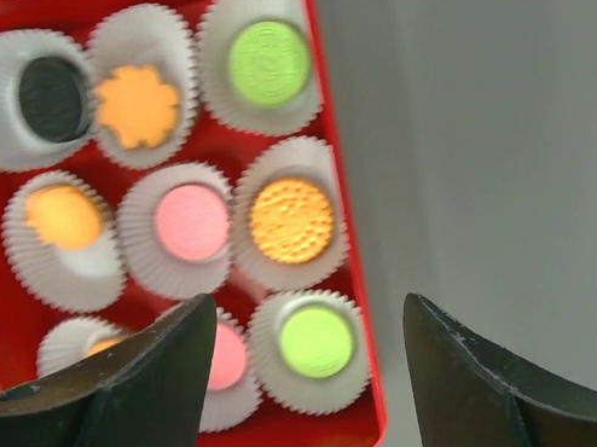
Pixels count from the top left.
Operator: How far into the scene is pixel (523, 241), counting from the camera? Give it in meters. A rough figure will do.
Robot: 0.27
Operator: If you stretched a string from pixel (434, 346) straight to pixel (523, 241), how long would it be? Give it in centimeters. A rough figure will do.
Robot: 19
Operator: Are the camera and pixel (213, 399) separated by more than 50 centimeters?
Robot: No
